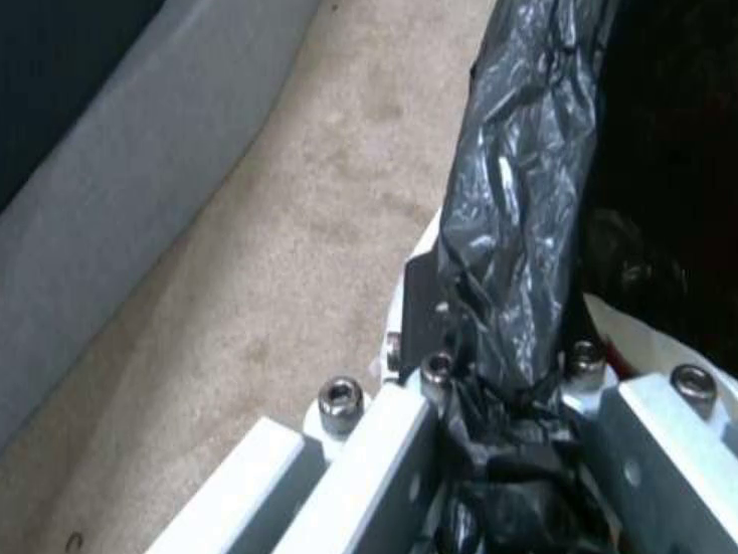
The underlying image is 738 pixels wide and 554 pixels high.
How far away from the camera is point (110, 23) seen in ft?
1.634

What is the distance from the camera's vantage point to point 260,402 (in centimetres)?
53.9

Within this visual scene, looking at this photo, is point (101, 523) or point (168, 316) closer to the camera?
point (101, 523)

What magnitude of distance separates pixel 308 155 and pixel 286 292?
177 millimetres

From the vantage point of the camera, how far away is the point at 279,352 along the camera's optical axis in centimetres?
56.3

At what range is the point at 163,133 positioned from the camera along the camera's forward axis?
59.1 cm

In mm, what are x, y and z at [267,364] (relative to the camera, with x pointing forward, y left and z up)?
(559, 110, -72)

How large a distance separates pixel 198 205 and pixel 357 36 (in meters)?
0.336

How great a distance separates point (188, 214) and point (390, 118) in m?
0.292

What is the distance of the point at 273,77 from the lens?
74.8 cm

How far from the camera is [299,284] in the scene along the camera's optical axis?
23.69 inches

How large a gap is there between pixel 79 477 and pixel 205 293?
0.628ft

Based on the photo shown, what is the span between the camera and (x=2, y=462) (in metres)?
0.569

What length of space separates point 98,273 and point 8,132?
0.176m

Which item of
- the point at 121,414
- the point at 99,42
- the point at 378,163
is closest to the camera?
the point at 99,42

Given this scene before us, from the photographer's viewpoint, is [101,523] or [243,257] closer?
[101,523]

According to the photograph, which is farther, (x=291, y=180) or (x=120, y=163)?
(x=291, y=180)

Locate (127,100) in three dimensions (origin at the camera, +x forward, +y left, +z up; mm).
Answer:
(534, 252, 139)

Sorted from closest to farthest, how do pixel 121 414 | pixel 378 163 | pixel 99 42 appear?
pixel 99 42 < pixel 121 414 < pixel 378 163

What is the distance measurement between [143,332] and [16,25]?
286mm

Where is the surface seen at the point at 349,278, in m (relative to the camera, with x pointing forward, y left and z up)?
(0.591, 0.022, -0.001)

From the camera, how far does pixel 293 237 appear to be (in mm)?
639

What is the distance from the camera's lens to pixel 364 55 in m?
0.787
